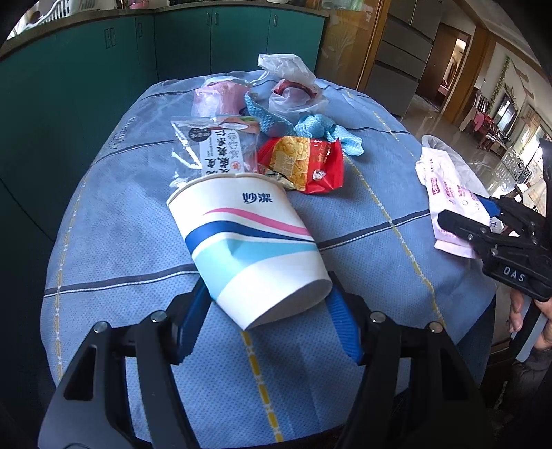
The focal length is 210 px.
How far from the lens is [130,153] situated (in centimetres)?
20.7

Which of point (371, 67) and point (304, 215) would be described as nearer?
point (304, 215)

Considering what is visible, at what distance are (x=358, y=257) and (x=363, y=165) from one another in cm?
12.8

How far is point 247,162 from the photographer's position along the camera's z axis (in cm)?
15.5

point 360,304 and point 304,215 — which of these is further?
point 304,215

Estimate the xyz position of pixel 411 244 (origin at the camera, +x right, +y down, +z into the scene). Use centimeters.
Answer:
(14.0, 2.1, 17.1)

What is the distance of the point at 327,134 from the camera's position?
24.2cm

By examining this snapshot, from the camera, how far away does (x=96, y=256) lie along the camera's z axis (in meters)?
0.132

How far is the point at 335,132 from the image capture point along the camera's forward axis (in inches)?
9.55

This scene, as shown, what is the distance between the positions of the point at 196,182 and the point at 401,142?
346 mm

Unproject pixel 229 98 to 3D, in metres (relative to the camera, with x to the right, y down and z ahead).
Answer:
(-0.039, -0.129, 0.193)

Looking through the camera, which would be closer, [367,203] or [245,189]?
[245,189]

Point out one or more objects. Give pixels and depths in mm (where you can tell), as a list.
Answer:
- paper cup (248, 242): 101 mm
- red snack packet (304, 162): 195 mm
- white plastic bag (290, 83): 206 mm
- clear label bag (221, 145)
- blue cloth (311, 128): 228 mm

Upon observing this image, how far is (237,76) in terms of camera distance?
363 mm

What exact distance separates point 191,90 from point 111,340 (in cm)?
38.9

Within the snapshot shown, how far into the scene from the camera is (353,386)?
0.100 m

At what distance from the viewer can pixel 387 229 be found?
178 millimetres

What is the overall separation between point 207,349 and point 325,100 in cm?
27.6
